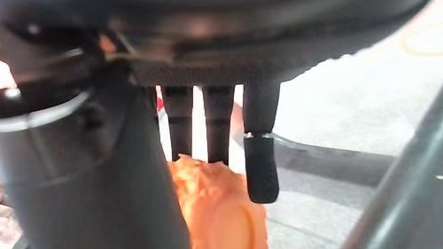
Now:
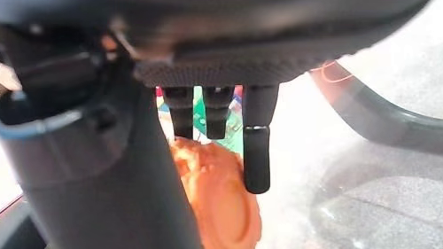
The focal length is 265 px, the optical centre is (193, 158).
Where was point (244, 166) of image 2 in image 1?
moved
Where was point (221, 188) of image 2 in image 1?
moved
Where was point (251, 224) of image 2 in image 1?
moved
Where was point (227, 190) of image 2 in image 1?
moved
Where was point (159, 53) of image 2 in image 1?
on the gripper
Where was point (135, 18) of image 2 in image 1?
on the gripper
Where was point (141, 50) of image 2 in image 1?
on the gripper
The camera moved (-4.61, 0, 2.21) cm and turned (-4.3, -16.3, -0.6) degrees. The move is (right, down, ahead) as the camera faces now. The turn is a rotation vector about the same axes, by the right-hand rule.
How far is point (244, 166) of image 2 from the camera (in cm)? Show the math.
Match in image 1: it moved, so can't triangulate
Estimated depth ≈ 13.2 cm
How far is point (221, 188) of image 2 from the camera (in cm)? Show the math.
Match in image 1: it moved, so can't triangulate
Estimated depth ≈ 12.2 cm
